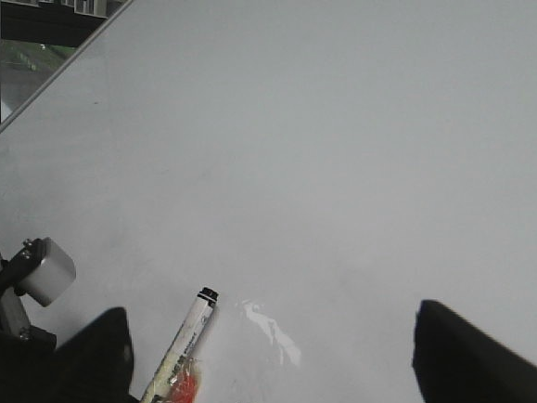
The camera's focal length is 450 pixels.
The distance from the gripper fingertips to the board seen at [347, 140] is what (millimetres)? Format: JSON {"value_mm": 289}
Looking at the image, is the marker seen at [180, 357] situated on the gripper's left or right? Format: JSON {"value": "left"}
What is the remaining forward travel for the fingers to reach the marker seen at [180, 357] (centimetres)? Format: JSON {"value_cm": 16.9}
